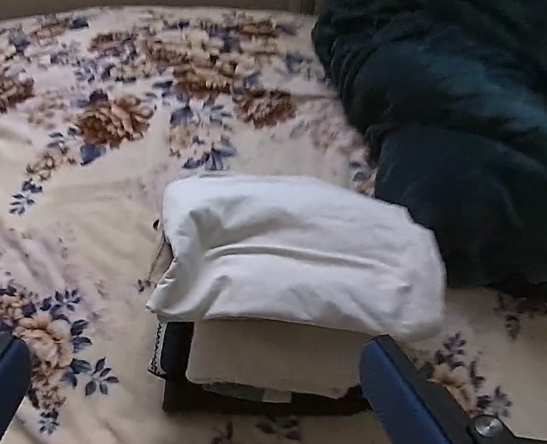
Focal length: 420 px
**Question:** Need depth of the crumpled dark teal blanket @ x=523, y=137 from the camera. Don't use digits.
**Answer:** fifty-two centimetres

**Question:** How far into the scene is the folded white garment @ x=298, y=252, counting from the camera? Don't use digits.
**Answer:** forty-three centimetres

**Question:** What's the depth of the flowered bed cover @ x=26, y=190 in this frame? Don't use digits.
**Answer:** sixty-two centimetres

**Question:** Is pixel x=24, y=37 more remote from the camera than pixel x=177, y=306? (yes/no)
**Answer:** yes

